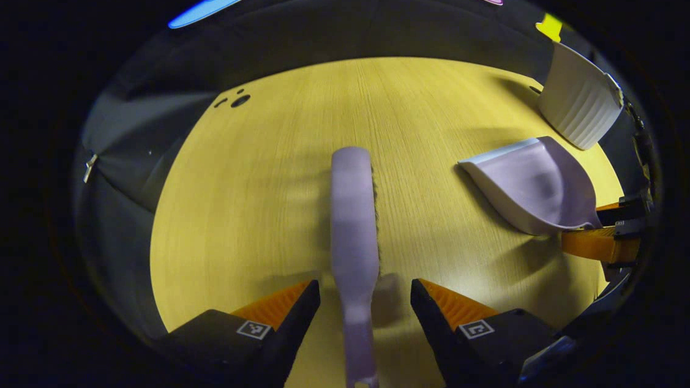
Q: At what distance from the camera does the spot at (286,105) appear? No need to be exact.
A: I'd estimate 0.33 m.
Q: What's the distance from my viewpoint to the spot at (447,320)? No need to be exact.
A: It's roughly 0.07 m from the lens.
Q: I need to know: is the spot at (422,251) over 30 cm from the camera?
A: No
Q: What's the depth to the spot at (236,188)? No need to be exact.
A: 0.25 m, roughly.
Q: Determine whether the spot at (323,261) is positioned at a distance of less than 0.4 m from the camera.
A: Yes
